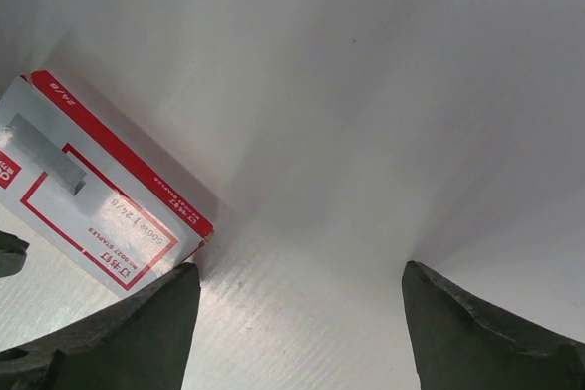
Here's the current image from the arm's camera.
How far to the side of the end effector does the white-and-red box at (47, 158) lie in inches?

2.9 in to the left

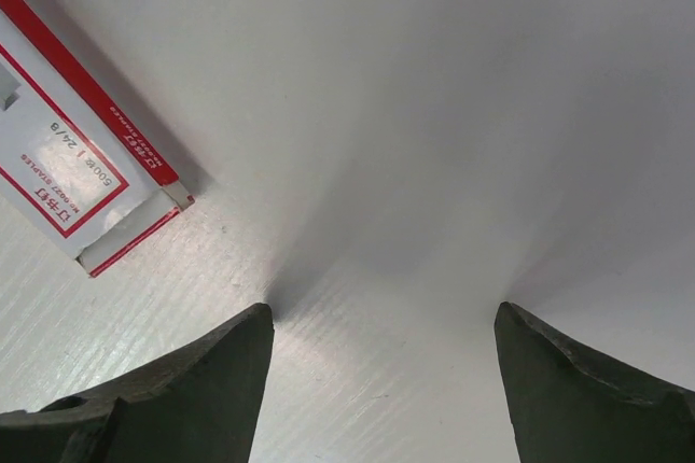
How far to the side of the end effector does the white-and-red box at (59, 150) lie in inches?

3.4 in to the left

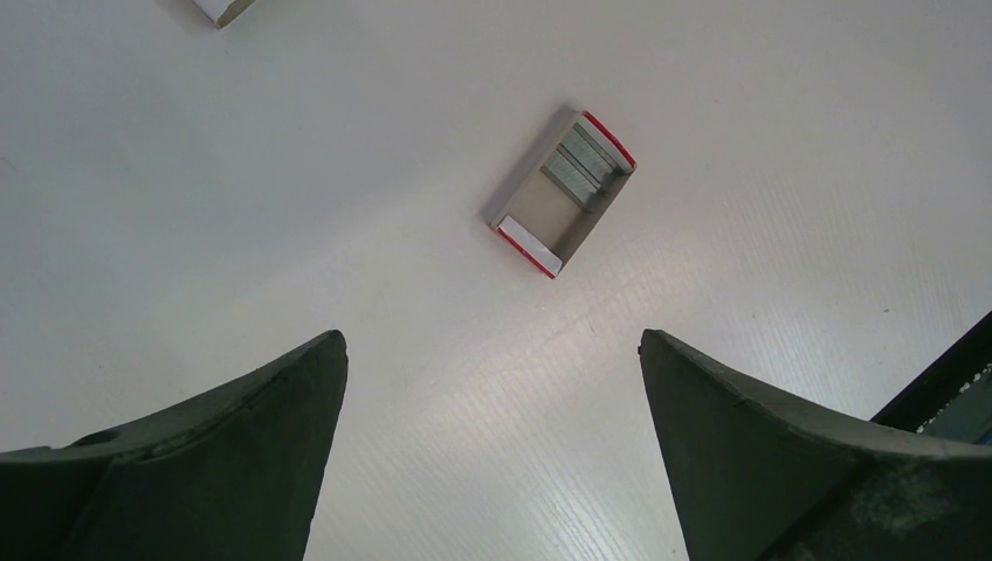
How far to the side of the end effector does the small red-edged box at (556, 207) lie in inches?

1.1 in to the right

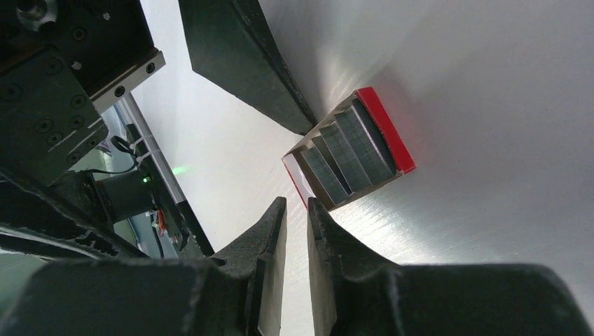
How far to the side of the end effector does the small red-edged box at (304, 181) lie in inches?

0.2 in to the right

